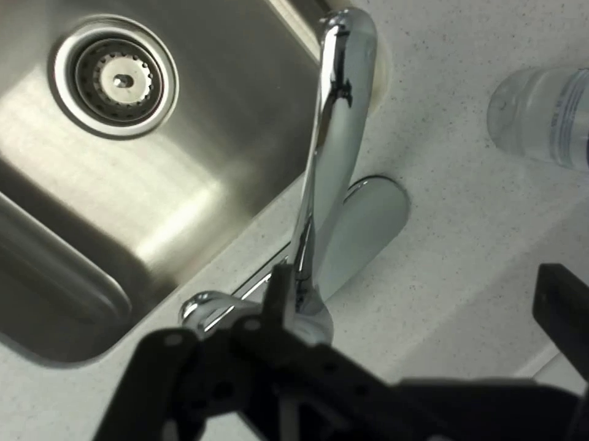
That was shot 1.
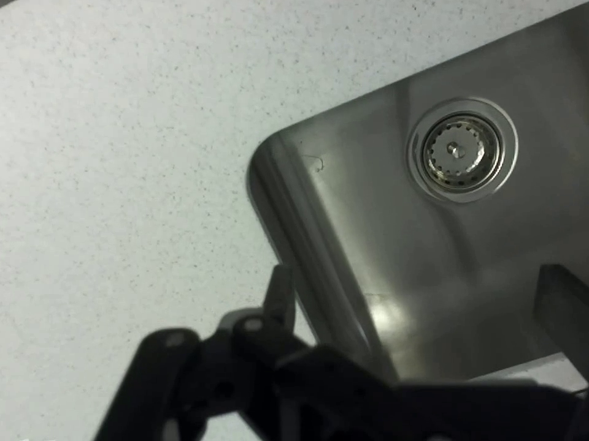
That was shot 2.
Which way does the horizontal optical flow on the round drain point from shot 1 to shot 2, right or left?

right

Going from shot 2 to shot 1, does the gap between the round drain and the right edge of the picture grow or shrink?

grow

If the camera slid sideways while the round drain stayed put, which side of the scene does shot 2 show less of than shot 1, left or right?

right

